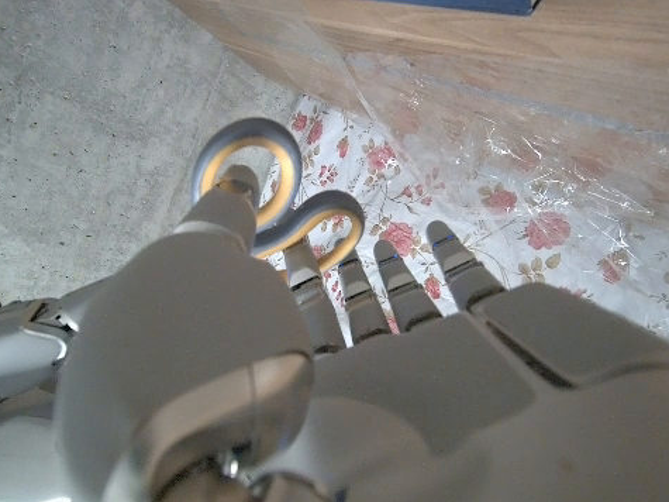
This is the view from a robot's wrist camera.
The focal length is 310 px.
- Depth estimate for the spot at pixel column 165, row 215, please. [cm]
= 91.0
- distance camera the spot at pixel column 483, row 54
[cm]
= 28.9
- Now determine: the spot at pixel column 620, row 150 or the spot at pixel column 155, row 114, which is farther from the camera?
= spot at pixel column 155, row 114
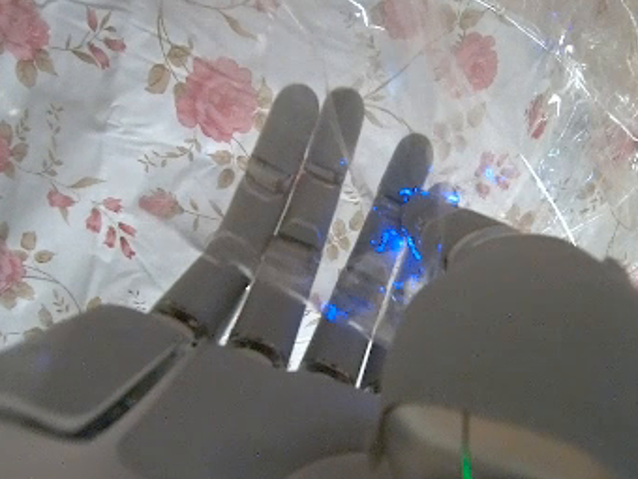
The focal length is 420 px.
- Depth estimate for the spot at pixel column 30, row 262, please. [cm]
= 51.4
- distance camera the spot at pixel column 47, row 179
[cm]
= 48.4
